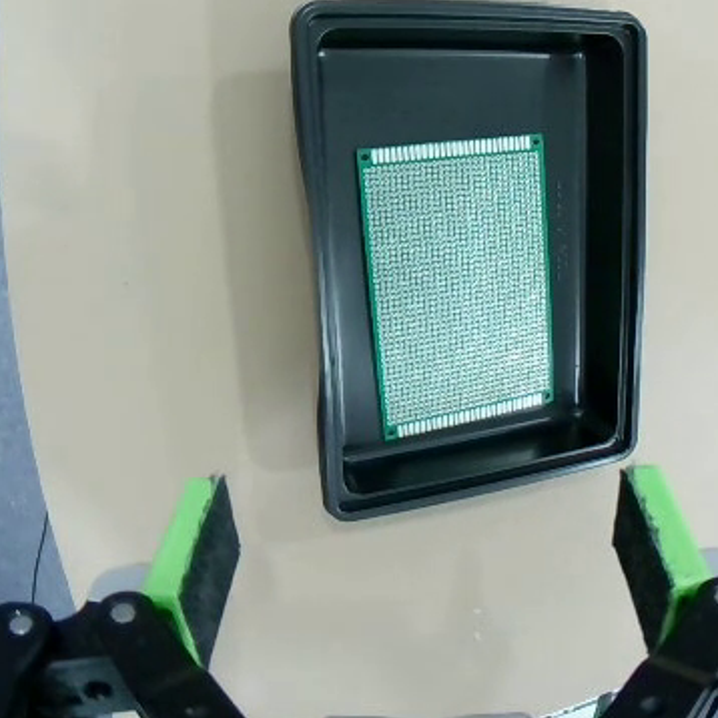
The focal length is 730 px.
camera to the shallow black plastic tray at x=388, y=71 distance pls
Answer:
approximately 27.0 centimeters
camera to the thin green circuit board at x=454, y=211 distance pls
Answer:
approximately 28.8 centimeters
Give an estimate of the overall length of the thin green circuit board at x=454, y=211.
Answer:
approximately 11.8 centimeters
